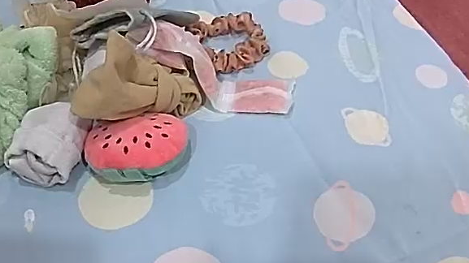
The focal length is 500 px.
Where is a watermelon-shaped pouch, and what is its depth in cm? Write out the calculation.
Location: (137, 144)
Opposite edges: (84, 159), (190, 141)
Span in pixels = sqrt((190 - 84)^2 + (159 - 141)^2) = 108 px
Real span: about 7.5 cm
Distance from the camera = focal length * real span / span in pixels = 500 * 7.5 / 108 = 34.7 cm
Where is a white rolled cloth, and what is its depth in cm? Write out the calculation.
Location: (44, 151)
Opposite edges: (31, 183), (67, 102)
Span in pixels = sqrt((67 - 31)^2 + (183 - 102)^2) = 89 px
Real span: about 6.5 cm
Distance from the camera = focal length * real span / span in pixels = 500 * 6.5 / 89 = 36.5 cm
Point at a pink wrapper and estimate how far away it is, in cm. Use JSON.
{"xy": [259, 98], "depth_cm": 39.0}
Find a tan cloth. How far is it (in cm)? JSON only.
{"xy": [137, 86], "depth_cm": 33.7}
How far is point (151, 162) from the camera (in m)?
0.33
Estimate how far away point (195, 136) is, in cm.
37.8
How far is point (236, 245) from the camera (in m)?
0.32
